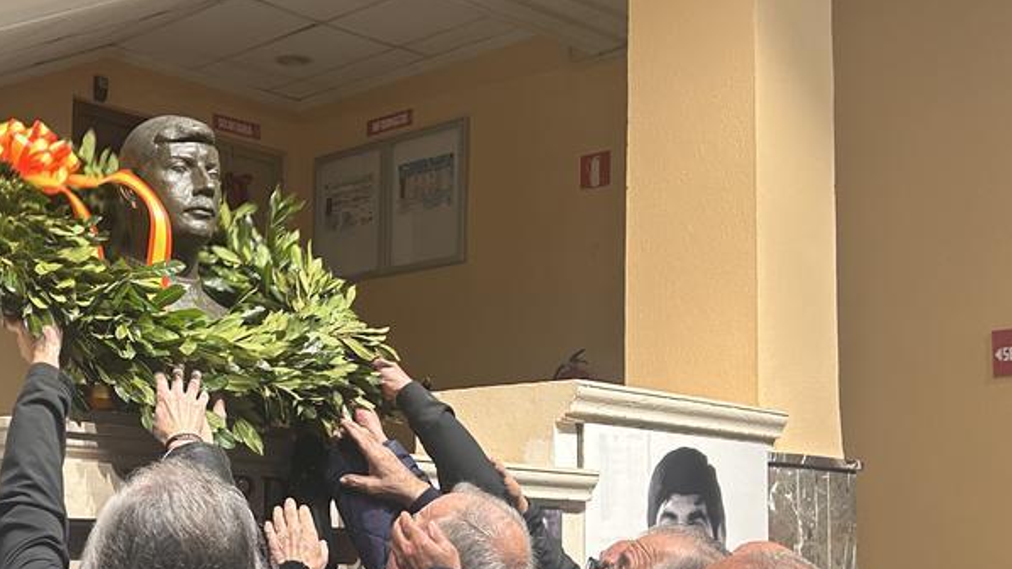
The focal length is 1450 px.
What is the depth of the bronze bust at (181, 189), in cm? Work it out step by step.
Edges: (186, 115), (186, 304)
True size ≈ 31.7 cm
Size in pixels = 304 − 115 = 189 px
Distance from the camera = focal length × true size ÷ size in pixels = 1450 × 31.7 ÷ 189 = 243.2 cm
